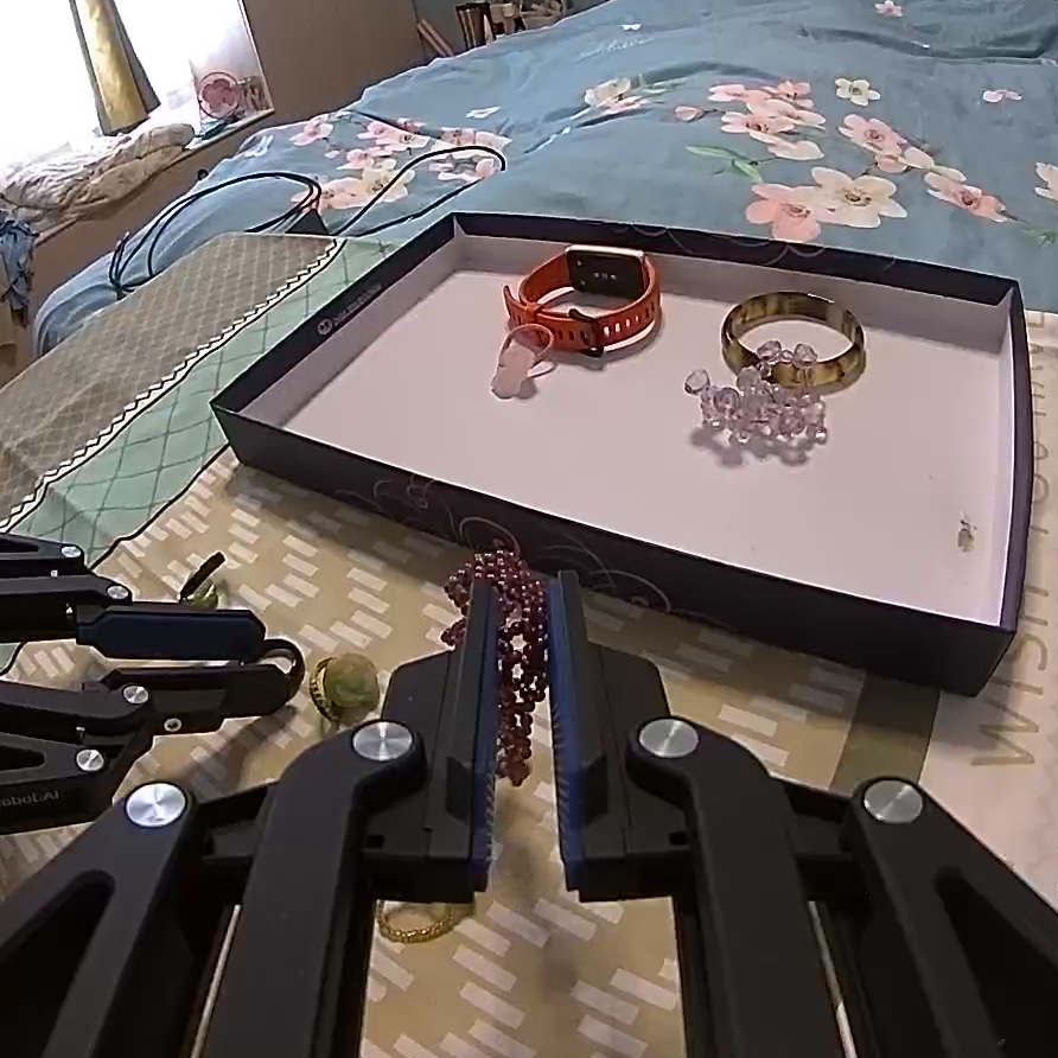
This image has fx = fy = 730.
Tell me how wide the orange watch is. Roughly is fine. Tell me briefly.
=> To grasp the orange watch, the gripper must open about 0.07 m.
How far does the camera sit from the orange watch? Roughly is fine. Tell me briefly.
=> In camera coordinates, the orange watch has a depth of 0.35 m.
